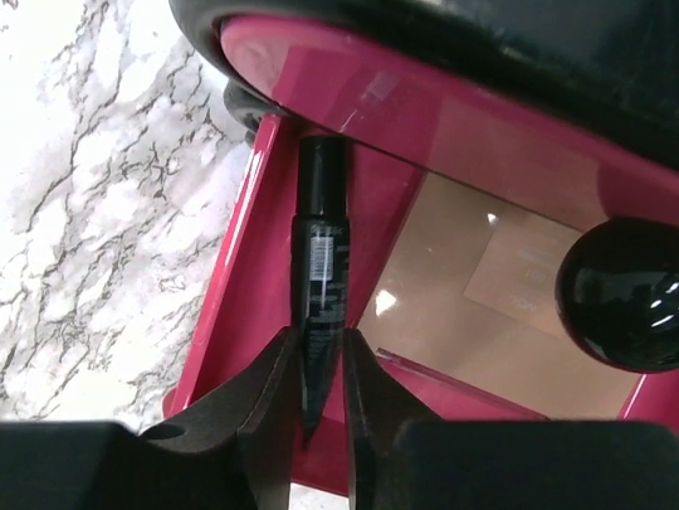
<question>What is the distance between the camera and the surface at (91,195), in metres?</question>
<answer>0.232 m</answer>
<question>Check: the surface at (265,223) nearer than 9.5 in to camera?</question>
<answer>Yes</answer>
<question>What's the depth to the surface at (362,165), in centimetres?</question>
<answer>16.4 cm</answer>
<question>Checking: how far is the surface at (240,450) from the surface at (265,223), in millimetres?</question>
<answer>98 mm</answer>
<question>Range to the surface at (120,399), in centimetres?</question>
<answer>23.7 cm</answer>
